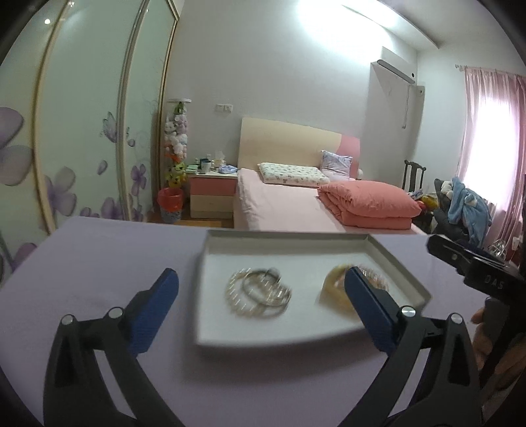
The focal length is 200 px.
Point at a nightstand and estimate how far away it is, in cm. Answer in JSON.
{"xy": [212, 190], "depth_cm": 189.5}
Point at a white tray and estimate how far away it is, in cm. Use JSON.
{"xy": [304, 258], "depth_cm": 34.0}
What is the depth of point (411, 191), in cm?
215.8
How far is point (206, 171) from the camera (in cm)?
188.6
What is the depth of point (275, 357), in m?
0.17
